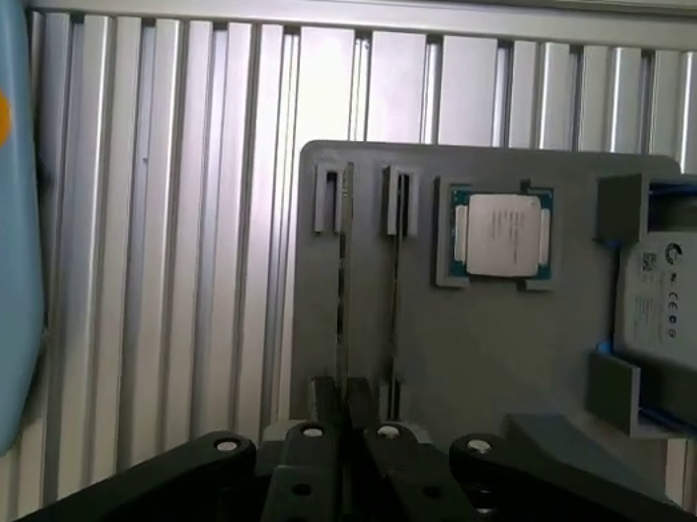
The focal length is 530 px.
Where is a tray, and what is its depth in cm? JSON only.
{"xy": [473, 358], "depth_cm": 28.0}
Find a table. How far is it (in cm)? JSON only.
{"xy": [181, 240], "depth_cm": 29.1}
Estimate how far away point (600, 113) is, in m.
0.291
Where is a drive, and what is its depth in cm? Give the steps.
Pixel: (679, 301)
Edge pixels: (669, 232), (669, 364)
Size in pixels = 364 - 232 = 132 px
True size: about 6.0 cm
Distance = focal length * true size / size in pixels = 530 * 6.0 / 132 = 24.1 cm
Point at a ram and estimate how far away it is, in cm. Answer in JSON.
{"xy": [344, 305], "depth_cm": 28.1}
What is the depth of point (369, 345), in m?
0.280
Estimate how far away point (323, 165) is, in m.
0.270
